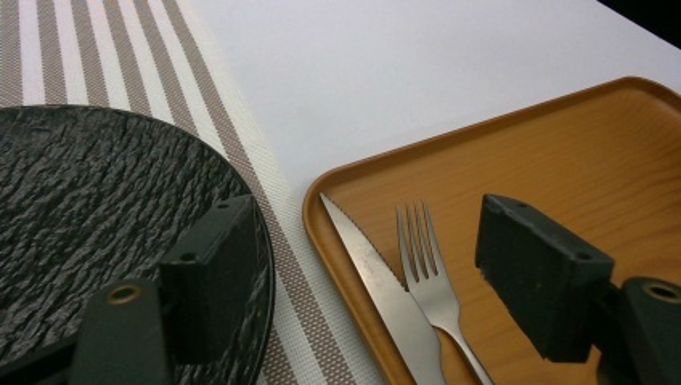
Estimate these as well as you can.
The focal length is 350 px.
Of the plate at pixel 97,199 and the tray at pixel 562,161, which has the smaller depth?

The plate

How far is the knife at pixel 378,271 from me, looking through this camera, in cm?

18 centimeters

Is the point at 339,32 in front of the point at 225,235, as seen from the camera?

No

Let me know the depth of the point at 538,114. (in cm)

29 centimeters

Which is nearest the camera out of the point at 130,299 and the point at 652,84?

The point at 130,299

